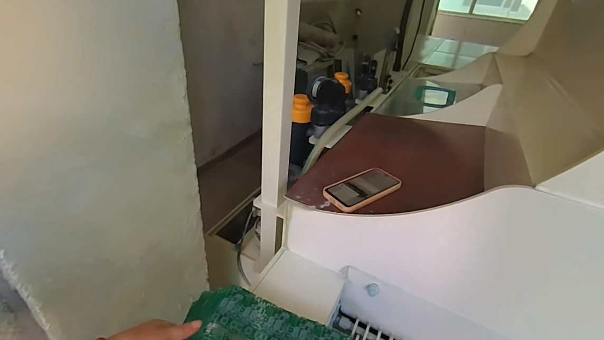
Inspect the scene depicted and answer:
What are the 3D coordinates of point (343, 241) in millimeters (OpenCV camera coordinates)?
(81, 137, 577)

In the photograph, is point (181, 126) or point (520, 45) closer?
point (181, 126)

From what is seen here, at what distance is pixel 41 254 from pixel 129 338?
18.3 centimetres

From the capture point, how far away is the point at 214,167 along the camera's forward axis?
2.59m

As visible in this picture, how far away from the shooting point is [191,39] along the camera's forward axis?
87.95 inches

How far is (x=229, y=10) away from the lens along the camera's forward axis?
2296 millimetres

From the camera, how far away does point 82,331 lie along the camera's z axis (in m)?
0.53

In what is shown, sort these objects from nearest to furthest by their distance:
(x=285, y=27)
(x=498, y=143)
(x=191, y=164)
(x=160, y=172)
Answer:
(x=285, y=27), (x=160, y=172), (x=191, y=164), (x=498, y=143)

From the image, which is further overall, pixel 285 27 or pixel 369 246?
pixel 369 246

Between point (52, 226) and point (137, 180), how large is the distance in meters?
0.14

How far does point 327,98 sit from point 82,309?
0.67 meters

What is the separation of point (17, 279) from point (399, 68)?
1766 mm

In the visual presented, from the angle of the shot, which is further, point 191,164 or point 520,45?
point 520,45

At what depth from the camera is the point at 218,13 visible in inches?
90.04

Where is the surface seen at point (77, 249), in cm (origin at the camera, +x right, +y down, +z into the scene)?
(-35.6, 12.7, 47.7)

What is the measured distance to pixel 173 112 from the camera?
0.57 meters

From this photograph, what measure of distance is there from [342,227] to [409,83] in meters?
1.36

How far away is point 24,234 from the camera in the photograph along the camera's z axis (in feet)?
1.31

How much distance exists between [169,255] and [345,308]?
41.1cm

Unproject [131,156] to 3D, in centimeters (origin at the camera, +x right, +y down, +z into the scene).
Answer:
(-29.3, -2.3, 51.8)

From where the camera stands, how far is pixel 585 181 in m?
0.34

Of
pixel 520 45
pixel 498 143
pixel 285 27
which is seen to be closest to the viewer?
pixel 285 27

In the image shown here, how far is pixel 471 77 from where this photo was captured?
52.96 inches
